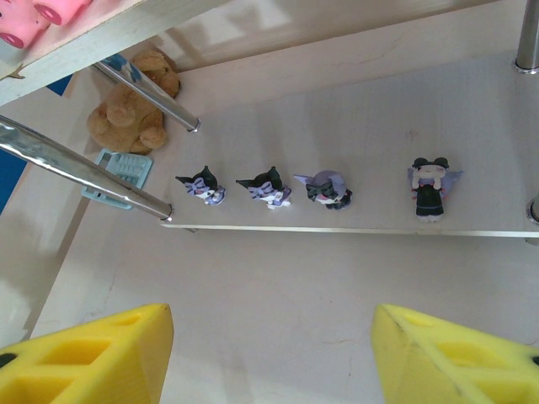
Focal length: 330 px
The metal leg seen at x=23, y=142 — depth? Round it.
Depth: 14 inches.
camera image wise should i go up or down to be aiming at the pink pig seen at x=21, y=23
Shift up, then it points at the pink pig seen at x=21, y=23.
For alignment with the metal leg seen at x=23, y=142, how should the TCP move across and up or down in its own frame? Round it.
The alignment correction needed for the metal leg seen at x=23, y=142 in the gripper's frame is 10 inches to the left and 1 inch down.
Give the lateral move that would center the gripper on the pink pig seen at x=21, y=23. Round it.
6 inches to the left to line up with the pink pig seen at x=21, y=23.
